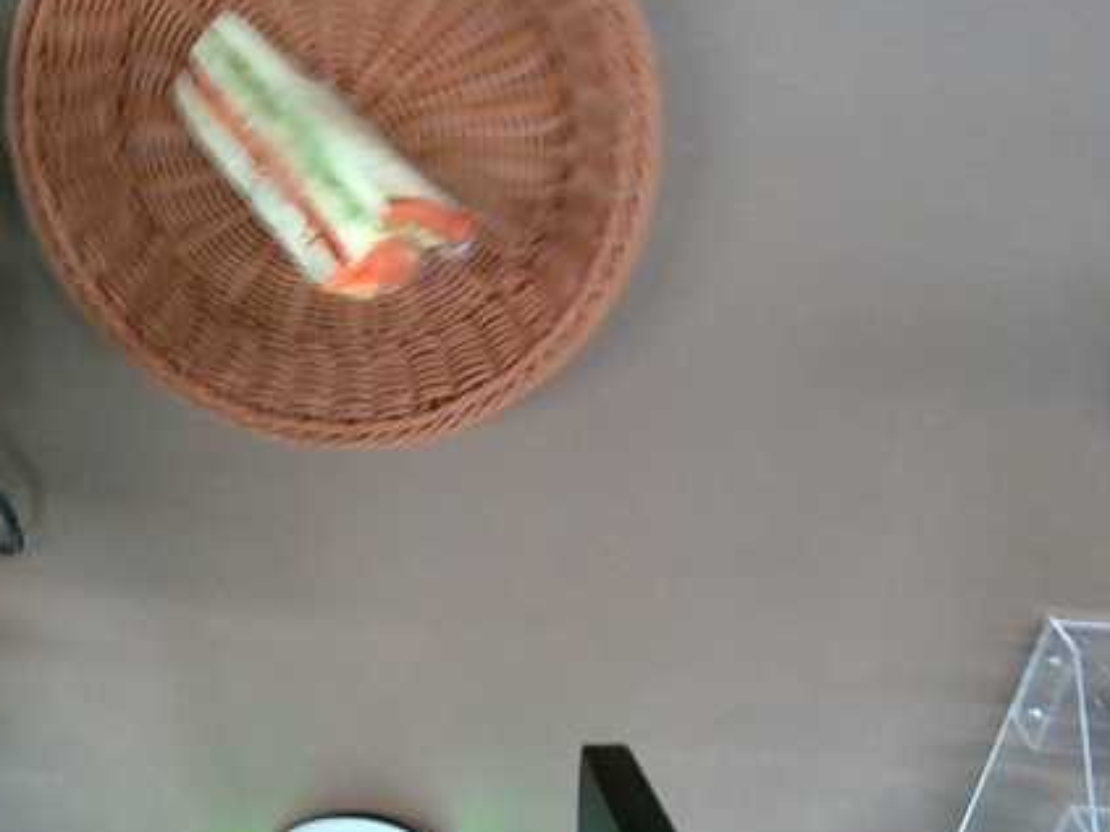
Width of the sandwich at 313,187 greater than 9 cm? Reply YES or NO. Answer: NO
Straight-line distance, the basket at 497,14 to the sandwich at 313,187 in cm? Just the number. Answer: 13.5
